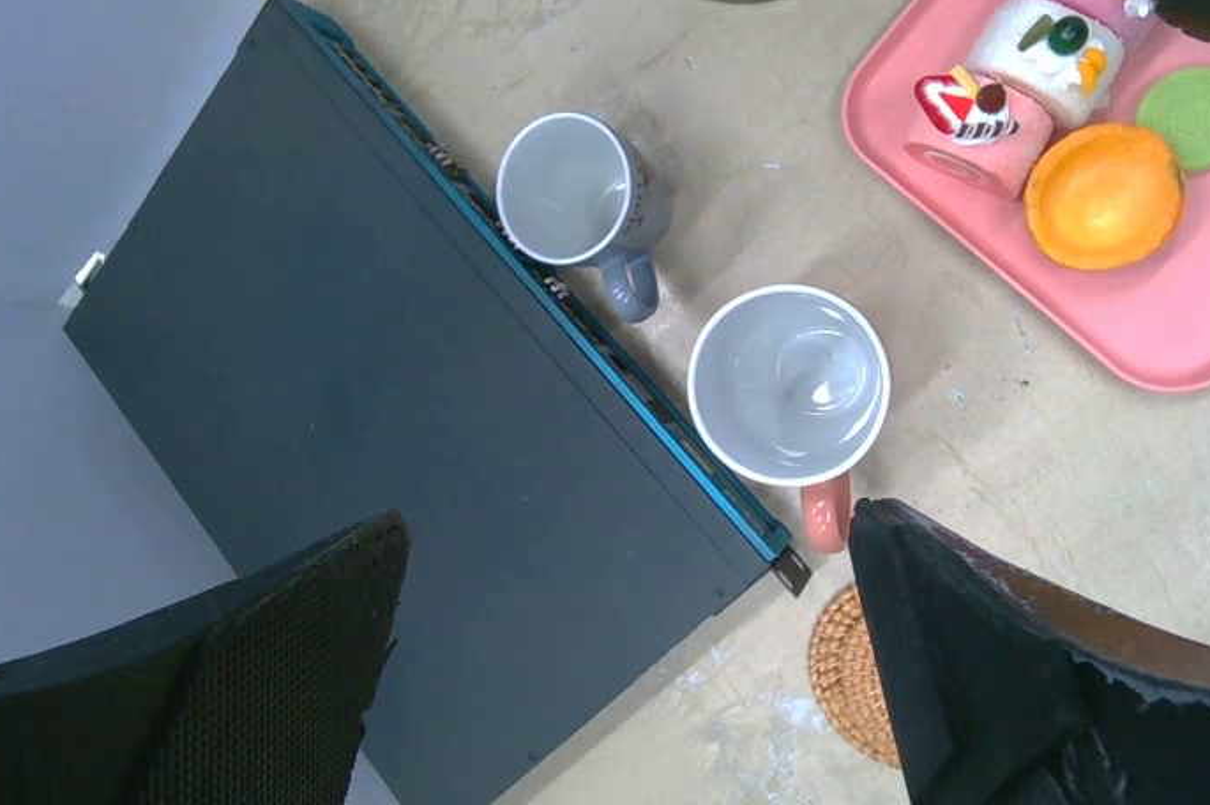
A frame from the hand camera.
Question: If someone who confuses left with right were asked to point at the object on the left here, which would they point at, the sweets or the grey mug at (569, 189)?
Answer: the sweets

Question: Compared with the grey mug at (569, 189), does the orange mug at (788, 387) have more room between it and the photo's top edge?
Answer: yes

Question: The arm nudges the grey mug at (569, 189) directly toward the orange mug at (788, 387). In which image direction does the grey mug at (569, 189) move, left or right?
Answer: right

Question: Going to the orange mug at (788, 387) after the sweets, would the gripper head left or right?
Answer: left

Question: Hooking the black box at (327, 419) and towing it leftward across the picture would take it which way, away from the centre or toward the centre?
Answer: away from the centre

